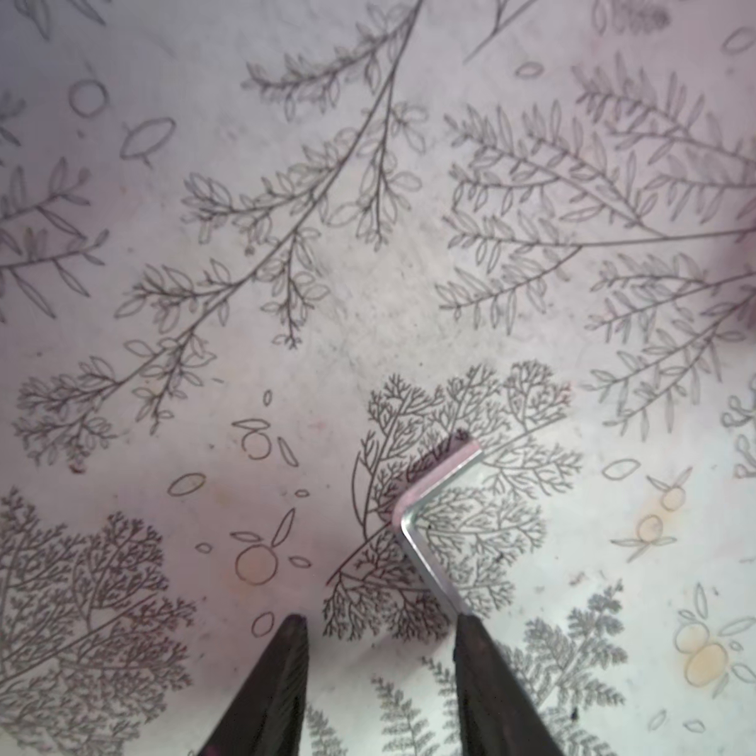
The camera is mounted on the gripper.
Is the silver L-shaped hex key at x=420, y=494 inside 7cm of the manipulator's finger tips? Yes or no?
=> Yes
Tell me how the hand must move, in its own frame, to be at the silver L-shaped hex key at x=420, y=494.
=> Right: 0.9cm, up: 2.6cm, forward: 1.5cm
